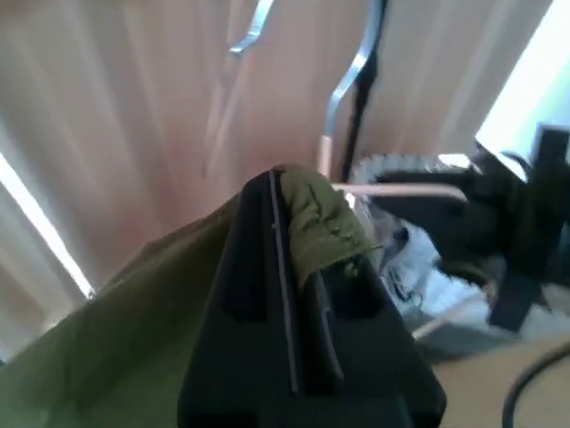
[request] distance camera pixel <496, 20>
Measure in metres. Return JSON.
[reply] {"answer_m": 1.170}
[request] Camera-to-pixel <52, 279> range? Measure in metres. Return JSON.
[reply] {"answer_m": 0.995}
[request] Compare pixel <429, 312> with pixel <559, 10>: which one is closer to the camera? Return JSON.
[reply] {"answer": "pixel <429, 312>"}
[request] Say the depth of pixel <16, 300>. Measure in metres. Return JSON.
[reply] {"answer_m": 1.039}
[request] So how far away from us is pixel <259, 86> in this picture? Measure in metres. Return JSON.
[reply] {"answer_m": 0.916}
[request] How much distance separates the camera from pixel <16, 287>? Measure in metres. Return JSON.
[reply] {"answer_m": 1.024}
